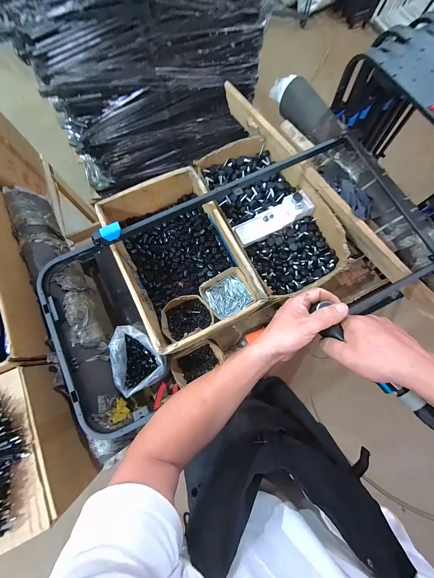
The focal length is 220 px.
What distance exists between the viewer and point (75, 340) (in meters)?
0.592

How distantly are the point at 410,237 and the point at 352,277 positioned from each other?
0.242 m

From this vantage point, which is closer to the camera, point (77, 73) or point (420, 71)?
point (420, 71)

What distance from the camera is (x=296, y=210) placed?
789 millimetres

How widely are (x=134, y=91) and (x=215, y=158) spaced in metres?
0.609

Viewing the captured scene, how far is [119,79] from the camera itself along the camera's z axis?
0.965 metres

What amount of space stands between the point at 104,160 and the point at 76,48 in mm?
488

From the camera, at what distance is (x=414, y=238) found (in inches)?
26.12

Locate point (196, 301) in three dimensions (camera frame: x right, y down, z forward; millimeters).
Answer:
(-73, 45, 764)

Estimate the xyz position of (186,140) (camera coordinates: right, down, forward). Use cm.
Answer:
(-18.8, -90.7, 133.4)

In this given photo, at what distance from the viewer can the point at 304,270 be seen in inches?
30.88

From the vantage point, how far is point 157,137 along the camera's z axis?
1.257 meters

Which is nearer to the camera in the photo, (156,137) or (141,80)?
(141,80)

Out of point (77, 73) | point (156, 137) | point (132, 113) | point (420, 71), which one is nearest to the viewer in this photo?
point (420, 71)

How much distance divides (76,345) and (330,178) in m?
0.923

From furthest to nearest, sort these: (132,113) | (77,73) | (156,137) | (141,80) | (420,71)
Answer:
1. (156,137)
2. (132,113)
3. (141,80)
4. (77,73)
5. (420,71)

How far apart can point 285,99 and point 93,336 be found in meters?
1.096

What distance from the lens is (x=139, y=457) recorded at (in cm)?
30.0

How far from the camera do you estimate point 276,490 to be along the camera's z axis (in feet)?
0.933

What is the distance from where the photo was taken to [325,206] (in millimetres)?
762

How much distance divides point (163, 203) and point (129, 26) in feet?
2.240

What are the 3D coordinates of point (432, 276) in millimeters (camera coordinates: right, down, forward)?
(663, -39, 675)

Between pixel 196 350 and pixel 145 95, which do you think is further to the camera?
pixel 145 95
